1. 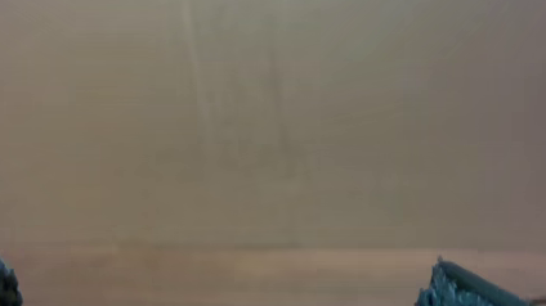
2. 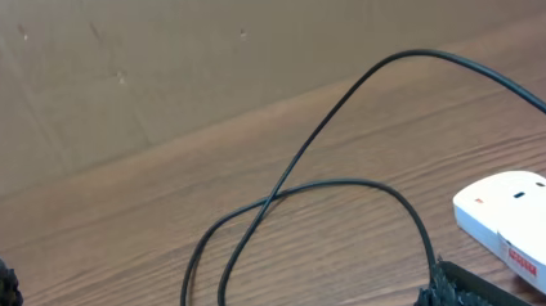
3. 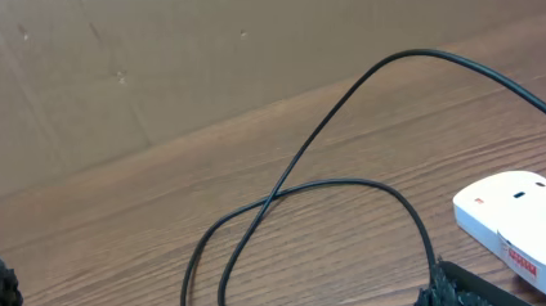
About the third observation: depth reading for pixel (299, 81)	24.7 inches
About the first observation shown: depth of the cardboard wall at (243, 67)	26.9 inches
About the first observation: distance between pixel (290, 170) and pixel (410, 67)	9.7 inches
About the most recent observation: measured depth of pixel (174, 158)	23.0 inches
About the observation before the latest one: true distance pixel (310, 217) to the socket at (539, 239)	7.4 inches
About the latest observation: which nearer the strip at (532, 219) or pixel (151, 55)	The strip at (532, 219)
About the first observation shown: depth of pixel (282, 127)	27.5 inches
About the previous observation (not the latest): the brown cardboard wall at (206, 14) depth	22.4 inches
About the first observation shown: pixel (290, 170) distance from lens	28.3 inches
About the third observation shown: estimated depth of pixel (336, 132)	20.1 inches
